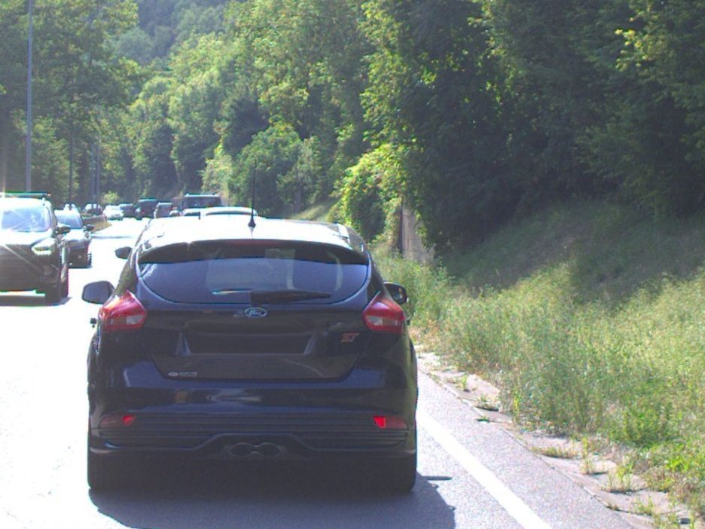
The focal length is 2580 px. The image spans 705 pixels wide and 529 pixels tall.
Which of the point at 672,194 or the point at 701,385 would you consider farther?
the point at 672,194

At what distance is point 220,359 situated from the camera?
514 inches

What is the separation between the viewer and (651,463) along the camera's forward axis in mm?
15134

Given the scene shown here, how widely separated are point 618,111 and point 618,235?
3.26 metres

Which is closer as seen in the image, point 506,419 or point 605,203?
point 506,419

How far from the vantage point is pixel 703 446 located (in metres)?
15.4

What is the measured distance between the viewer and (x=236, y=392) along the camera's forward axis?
42.6 feet

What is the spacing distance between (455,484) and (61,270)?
28.9 meters

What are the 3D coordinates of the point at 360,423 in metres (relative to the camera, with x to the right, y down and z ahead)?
(0.04, 0.80, 13.08)

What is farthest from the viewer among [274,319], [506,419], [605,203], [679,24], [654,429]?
[605,203]

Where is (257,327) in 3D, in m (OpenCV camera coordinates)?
(-0.48, 0.32, 13.07)

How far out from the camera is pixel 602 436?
1690 centimetres

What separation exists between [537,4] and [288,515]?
2461 centimetres

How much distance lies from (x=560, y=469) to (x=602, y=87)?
77.4ft

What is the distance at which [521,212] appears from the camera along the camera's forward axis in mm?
46406

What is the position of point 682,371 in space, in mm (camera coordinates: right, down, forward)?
(2486, 799, 19626)

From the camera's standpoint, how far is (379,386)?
1314cm

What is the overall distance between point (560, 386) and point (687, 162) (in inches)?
728

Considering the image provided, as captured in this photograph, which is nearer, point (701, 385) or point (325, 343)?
point (325, 343)

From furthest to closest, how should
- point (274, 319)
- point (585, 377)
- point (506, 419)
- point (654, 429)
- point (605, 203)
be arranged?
point (605, 203) > point (506, 419) > point (585, 377) > point (654, 429) > point (274, 319)

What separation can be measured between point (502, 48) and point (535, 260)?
19.1ft

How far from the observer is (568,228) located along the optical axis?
134ft

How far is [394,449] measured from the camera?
1318 centimetres
